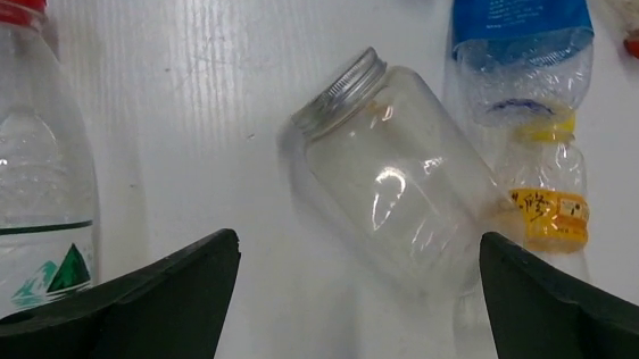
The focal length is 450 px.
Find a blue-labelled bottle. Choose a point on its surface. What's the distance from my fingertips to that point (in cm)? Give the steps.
Where the fingertips would meet: at (356, 241), depth ≈ 14.9 cm
Blue-labelled bottle: at (521, 22), depth ≈ 25.4 cm
Forward = object depth - fingertip depth = 25.4 - 14.9 = 10.5 cm
Right of the fingertips ≈ 9.0 cm
Down from the fingertips ≈ -11.2 cm
Distance = sqrt(forward^2 + right^2 + down^2) = sqrt(10.5^2 + 9.0^2 + (-11.2)^2) = 17.8 cm
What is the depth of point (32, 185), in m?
0.16
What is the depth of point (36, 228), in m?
0.15
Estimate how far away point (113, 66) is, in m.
0.21
